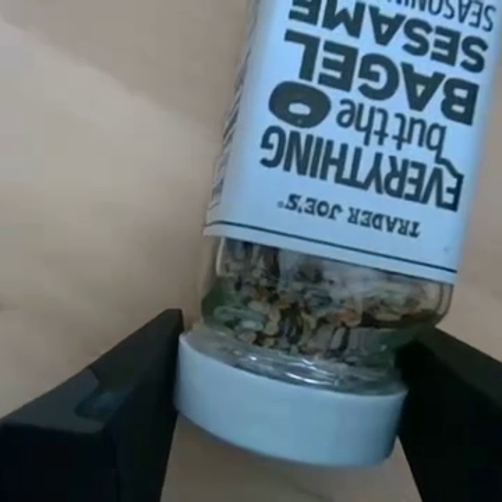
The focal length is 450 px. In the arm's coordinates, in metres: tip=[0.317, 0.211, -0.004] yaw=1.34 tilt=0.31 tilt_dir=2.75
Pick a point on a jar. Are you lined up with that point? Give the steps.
Jar: at (346, 172)
Spot straight below the gripper: (286, 329)
Error right in the picture ≈ 0.005 m
Error up in the picture ≈ 0.033 m
Picture right, in the arm's axes = (cos(yaw), sin(yaw)) = (cos(1.34), sin(1.34)) = (0.229, 0.973)
Picture up, in the arm's axes = (-sin(yaw), cos(yaw)) = (-0.973, 0.229)
Move = error right × picture right + error up × picture up = 0.005 × (0.229, 0.973) + 0.033 × (-0.973, 0.229) = (-0.031, 0.012) m
Goal = tip + move = (0.317, 0.211) + (-0.031, 0.012) = (0.286, 0.223) m
Distance to move = √((-0.031)² + 0.012²) = 0.033 m
Lined up (within 0.02 m)? 0.033 ≥ 0.02, so no
